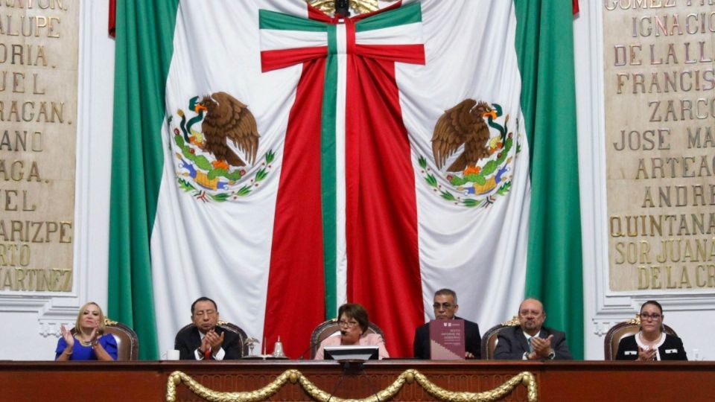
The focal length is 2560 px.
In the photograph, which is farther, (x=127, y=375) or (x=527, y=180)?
(x=527, y=180)

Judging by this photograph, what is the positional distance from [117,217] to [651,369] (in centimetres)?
743

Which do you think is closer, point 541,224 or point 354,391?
point 354,391

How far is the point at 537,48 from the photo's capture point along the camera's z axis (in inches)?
866

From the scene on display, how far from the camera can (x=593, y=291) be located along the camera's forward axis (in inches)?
842

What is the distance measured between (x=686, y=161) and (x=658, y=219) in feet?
1.74

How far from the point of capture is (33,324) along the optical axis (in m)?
20.8

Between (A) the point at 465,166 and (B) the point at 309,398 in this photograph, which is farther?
(A) the point at 465,166

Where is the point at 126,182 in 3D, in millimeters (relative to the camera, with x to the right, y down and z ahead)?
(-1925, -158, 21344)

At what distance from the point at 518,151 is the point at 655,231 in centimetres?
143

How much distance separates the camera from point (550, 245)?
21.4 meters

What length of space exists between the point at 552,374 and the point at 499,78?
738 cm

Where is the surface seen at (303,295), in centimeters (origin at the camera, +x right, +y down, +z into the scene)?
(-45, 79, 2156)

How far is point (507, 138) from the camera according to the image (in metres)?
21.9

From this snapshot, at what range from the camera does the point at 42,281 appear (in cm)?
2103

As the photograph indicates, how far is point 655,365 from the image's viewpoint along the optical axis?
14930 mm

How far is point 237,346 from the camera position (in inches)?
721

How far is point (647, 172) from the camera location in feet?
70.2

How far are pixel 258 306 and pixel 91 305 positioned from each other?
3638mm

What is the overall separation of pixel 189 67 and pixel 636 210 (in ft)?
13.2

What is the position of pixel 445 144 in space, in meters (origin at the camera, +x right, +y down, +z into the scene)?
(0.75, -0.48, 22.06)
